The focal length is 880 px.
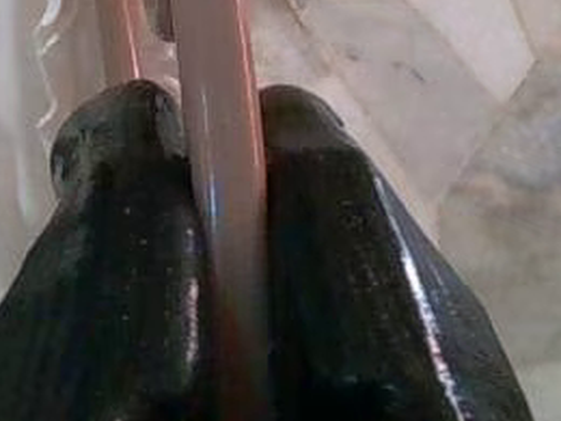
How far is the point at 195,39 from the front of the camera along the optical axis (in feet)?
0.244

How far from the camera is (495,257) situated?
0.834 meters

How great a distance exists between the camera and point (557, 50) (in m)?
0.918

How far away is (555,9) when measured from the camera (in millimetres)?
934

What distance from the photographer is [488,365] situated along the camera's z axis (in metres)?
0.063

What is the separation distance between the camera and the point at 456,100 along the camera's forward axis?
88.5 centimetres

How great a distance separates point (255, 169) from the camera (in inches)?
2.77

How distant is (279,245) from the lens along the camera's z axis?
2.66 inches

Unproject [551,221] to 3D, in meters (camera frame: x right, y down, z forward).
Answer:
(0.251, 0.008, 0.851)

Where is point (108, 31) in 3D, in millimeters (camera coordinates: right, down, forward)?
(-24, -25, 119)

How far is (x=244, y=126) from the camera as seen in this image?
0.236 ft

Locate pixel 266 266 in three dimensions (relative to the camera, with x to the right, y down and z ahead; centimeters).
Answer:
(-0.1, 0.4, 6.8)
